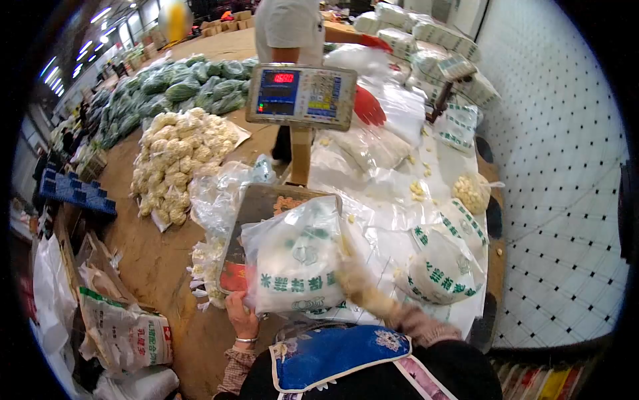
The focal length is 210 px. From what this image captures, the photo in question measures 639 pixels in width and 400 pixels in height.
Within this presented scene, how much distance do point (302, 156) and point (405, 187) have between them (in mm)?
392

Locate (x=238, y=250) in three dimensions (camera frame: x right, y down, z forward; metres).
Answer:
(-0.222, 0.102, 0.501)

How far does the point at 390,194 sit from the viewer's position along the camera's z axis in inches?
26.98

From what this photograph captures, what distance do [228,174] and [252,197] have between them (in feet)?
2.13

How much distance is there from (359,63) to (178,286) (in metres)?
1.75

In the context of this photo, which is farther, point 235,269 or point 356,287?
point 235,269

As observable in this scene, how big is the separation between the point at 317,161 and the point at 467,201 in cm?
59.8

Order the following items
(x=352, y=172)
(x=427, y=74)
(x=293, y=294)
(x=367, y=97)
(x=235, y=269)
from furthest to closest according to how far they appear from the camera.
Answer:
1. (x=427, y=74)
2. (x=352, y=172)
3. (x=367, y=97)
4. (x=235, y=269)
5. (x=293, y=294)

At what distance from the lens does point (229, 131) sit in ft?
5.54

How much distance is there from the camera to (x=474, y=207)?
0.64 meters

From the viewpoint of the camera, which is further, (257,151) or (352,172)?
(257,151)

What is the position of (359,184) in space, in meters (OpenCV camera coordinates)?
(0.127, -0.095, 0.698)

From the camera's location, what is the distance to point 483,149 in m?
0.88

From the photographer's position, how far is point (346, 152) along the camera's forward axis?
765 mm

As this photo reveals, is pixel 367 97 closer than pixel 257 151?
Yes

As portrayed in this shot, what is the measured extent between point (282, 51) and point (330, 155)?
431 millimetres

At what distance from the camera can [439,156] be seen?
0.79m

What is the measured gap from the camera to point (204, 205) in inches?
37.12

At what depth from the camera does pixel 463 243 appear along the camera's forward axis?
0.43m

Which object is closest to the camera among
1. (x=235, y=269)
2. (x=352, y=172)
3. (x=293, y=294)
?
(x=293, y=294)

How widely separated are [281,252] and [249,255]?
8.1cm

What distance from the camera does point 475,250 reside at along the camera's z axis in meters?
0.55

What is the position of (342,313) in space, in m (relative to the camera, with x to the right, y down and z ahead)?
(0.056, 0.278, 0.517)
